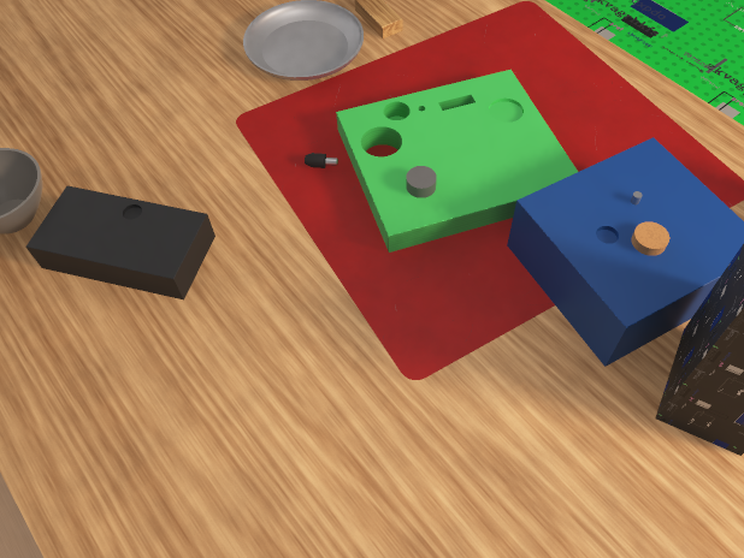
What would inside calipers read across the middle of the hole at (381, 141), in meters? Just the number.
0.04

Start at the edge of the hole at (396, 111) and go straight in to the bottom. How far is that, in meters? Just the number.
0.02

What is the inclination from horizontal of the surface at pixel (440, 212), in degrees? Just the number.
0

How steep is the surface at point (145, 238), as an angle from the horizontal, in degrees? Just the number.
0

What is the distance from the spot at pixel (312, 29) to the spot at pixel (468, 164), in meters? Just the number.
0.31

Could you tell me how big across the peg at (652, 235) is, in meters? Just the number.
0.03

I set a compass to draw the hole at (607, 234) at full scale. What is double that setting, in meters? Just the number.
0.02

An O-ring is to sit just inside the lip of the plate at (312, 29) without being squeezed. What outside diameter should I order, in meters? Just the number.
0.14

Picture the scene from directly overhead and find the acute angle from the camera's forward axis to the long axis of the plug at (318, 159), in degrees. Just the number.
79

